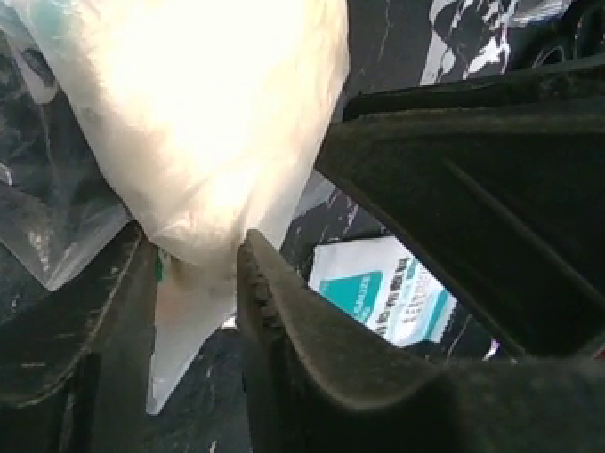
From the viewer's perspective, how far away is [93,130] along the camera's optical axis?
0.356 ft

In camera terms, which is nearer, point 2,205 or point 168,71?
point 168,71

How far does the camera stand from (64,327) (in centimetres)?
8.7

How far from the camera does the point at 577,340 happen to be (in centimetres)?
16.2

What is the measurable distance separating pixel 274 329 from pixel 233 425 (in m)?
0.164

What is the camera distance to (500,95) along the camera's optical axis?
18.3 cm

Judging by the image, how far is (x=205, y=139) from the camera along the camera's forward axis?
123 millimetres

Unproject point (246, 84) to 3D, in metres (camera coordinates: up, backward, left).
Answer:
(0.026, -0.127, 0.010)

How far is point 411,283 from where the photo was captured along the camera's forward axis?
279 mm

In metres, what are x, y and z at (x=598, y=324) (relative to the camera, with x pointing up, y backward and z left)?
(-0.020, -0.159, -0.061)

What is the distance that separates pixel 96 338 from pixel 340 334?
0.030m

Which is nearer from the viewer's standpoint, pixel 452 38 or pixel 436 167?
pixel 436 167

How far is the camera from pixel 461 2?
228 millimetres

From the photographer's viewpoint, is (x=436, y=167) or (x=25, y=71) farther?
(x=436, y=167)

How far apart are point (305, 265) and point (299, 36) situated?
10.8cm

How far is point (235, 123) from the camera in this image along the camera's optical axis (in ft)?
0.419

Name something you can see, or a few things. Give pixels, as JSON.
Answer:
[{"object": "clear bag", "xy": [216, 61]}]

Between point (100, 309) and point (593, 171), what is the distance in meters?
0.107
